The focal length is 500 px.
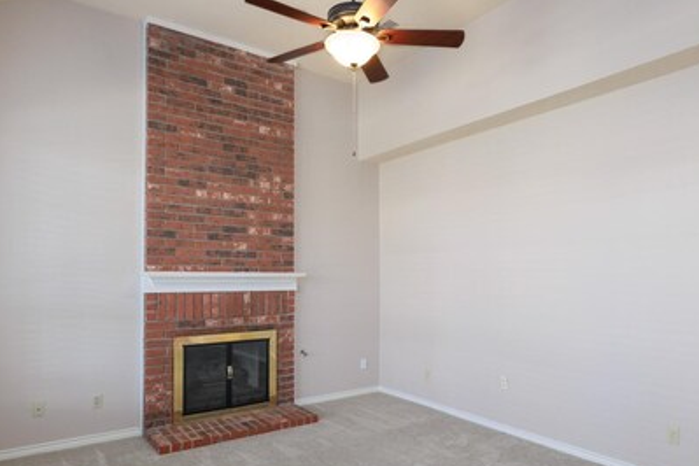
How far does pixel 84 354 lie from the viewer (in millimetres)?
4005

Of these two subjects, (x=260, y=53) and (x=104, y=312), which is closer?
(x=104, y=312)

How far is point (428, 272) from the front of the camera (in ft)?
16.5

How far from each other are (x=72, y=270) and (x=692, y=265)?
4.36 m

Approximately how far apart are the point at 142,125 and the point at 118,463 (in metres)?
2.64

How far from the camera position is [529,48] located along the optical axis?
3766 millimetres

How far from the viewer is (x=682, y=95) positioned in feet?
10.2

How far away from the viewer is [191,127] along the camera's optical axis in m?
4.56

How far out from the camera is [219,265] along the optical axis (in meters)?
4.61

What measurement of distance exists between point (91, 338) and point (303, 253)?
81.1 inches

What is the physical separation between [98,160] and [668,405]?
4499 mm

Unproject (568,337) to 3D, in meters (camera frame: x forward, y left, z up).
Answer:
(3.64, -1.67, -0.79)

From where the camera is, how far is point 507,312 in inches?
164

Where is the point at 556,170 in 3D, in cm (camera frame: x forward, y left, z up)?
(384, -161, 47)

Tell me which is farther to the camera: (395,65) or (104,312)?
(395,65)

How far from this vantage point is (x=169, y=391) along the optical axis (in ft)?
13.8

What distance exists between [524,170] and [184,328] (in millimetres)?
3147

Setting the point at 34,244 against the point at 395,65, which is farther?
the point at 395,65

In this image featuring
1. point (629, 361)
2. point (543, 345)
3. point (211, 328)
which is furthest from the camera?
point (211, 328)

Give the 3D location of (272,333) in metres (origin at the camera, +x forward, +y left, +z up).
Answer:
(4.82, 0.72, -0.98)

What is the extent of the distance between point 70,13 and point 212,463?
11.7 feet

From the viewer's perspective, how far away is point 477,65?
422 centimetres

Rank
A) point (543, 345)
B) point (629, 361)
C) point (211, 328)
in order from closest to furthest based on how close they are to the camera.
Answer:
point (629, 361) < point (543, 345) < point (211, 328)
